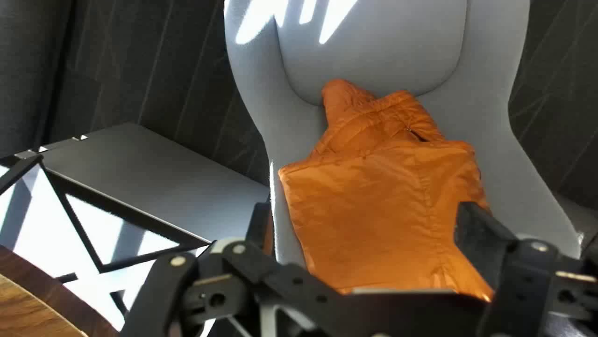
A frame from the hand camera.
How far from the camera would you say the orange cloth located at x=374, y=206 is? A rough figure will do.
Answer:
It's about 23 inches away.
How far from the camera would you say pixel x=354, y=236 is? A rough figure will do.
Answer:
It's about 23 inches away.
How far from the camera would you say the grey chair located at x=388, y=52 is? A rough figure will do.
Answer:
It's about 28 inches away.
How far from the camera would you say pixel x=190, y=121 is? A rough figure will do.
Answer:
It's about 53 inches away.
How far from the camera would you say pixel x=410, y=47 is? A rough figure will do.
Answer:
It's about 28 inches away.
How far from the camera would you say pixel x=398, y=317 is? A rough figure will do.
Answer:
It's about 3 inches away.
What is the depth value of pixel x=231, y=134? A rough figure will do.
Answer:
Depth: 53 inches.
